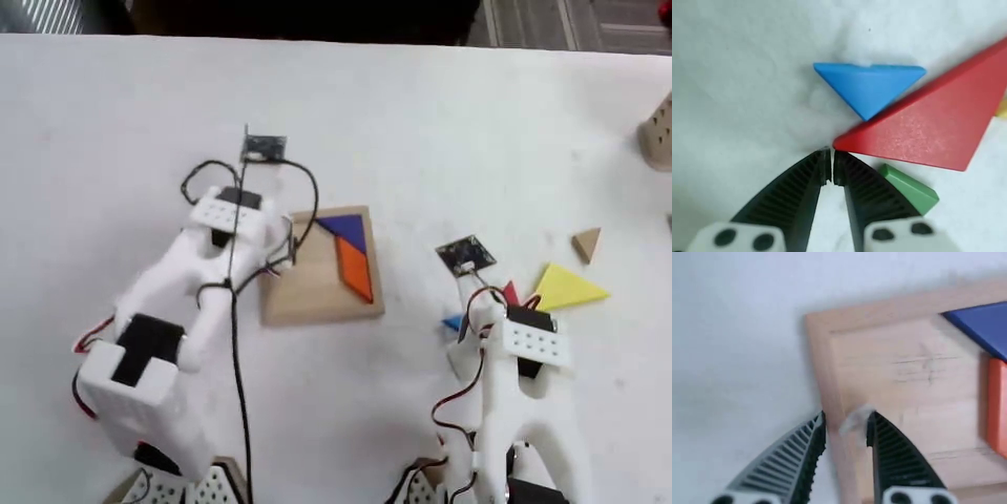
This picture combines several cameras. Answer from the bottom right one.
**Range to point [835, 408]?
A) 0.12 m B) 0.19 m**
A) 0.12 m

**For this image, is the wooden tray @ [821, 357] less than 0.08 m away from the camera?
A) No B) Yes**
A) No

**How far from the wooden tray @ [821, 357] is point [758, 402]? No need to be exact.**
0.04 m

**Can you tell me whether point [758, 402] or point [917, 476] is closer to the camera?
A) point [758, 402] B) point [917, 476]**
B) point [917, 476]

